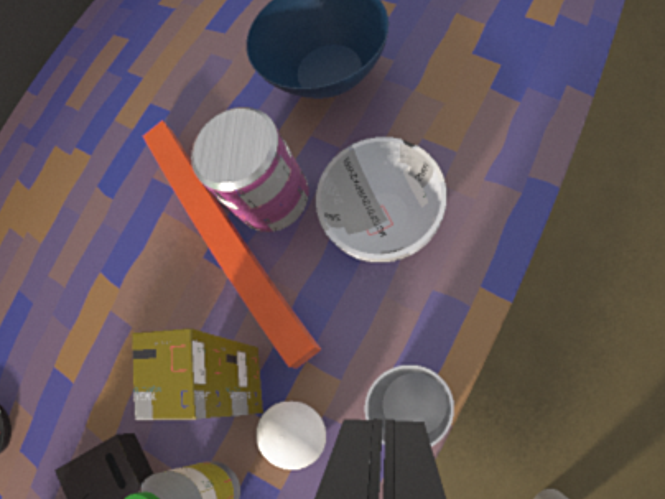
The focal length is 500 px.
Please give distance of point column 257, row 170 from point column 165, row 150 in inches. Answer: 7.0in
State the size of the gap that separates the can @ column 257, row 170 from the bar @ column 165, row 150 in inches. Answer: 0.4in
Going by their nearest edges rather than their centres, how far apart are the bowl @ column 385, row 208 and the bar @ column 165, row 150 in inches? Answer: 2.6in
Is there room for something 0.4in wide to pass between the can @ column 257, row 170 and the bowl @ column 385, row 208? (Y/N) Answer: Y
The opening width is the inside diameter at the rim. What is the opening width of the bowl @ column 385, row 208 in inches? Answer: 4.0in
